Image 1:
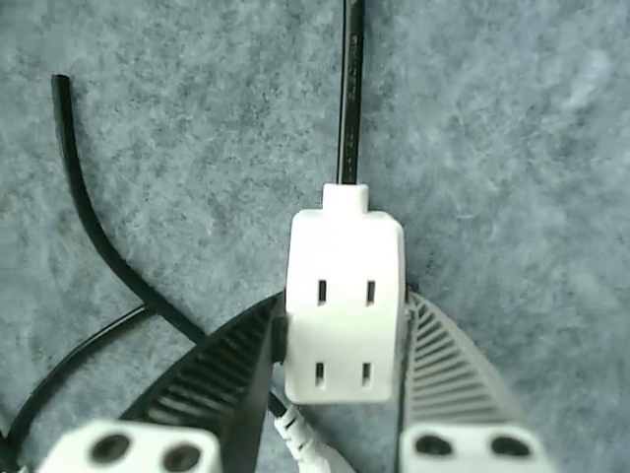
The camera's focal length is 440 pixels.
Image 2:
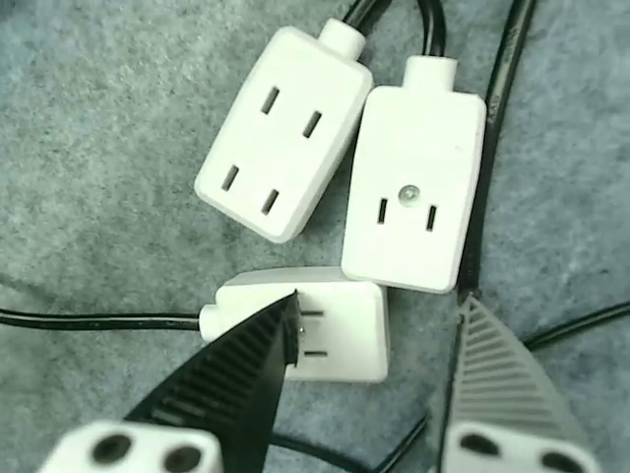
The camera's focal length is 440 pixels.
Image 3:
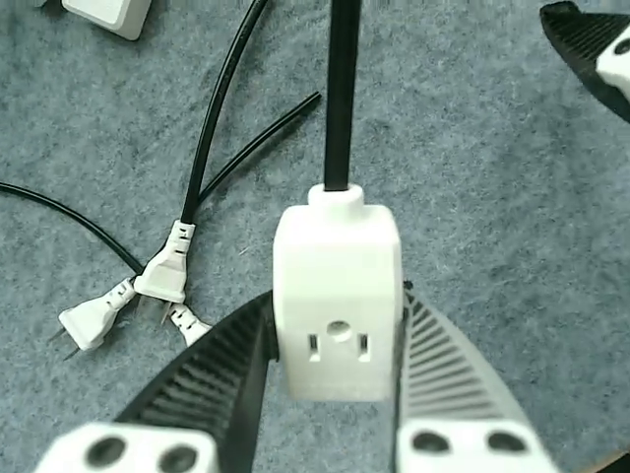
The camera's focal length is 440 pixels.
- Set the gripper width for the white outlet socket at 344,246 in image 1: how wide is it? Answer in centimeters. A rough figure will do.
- 3cm
